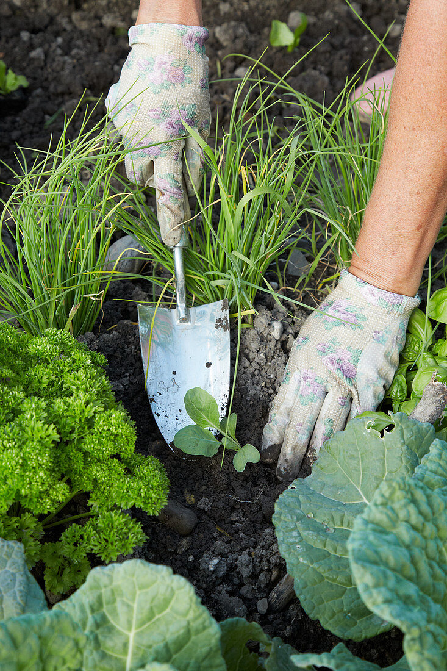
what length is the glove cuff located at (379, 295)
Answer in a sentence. It's about 7.4 cm long.
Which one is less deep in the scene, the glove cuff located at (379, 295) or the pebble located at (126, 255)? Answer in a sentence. That's the glove cuff.
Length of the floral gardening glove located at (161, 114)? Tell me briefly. Probably 20.8 cm.
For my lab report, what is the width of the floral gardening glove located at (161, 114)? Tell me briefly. The floral gardening glove located at (161, 114): about 9.6 cm.
